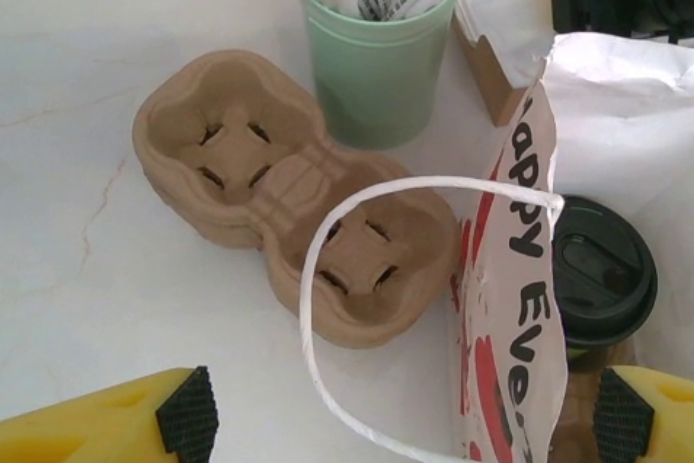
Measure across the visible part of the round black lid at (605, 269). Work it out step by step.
Physical size ≈ 7.7 cm
Edges: (605, 207), (605, 345)
Size in pixels = 345 - 207 = 138 px
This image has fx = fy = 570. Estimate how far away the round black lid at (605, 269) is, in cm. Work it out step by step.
Depth = focal length * physical size / size in pixels = 570 * 7.7 / 138 = 31.8 cm
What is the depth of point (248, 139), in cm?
39.6
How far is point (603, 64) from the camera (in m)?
0.214
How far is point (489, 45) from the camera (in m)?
0.461
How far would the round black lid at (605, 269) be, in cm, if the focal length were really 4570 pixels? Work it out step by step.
Depth = focal length * physical size / size in pixels = 4570 * 7.7 / 138 = 255.0 cm
